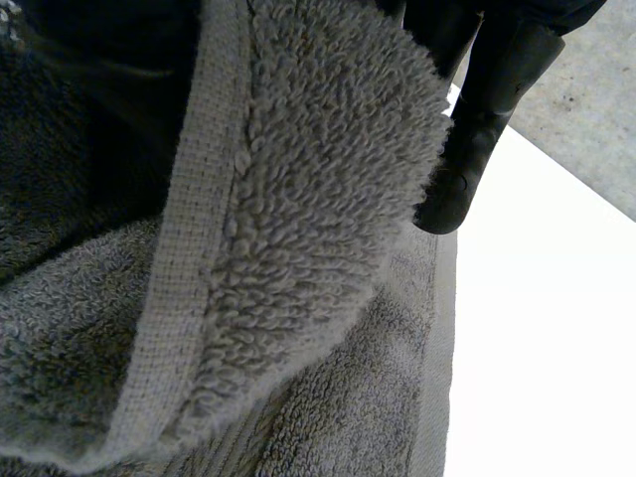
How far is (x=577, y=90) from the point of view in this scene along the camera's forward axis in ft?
1.819

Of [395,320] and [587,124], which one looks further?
[587,124]

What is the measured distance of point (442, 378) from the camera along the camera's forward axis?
18.8cm

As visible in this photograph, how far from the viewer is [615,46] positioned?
0.515 m

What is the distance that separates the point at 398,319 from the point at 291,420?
8.0cm

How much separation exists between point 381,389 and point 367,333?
26 mm

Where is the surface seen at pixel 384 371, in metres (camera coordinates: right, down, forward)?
(0.031, 0.060, 0.172)

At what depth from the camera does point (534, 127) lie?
0.603 m

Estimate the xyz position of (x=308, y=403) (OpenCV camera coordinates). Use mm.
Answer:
(-2, 64, 148)

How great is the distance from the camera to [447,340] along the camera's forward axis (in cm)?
20.4

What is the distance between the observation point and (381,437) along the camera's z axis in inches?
6.00

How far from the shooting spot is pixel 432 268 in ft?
0.783

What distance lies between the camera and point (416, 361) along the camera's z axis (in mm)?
185

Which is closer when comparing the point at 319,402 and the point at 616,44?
the point at 319,402

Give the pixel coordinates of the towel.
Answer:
[299, 229]

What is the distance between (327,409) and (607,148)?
0.605 metres
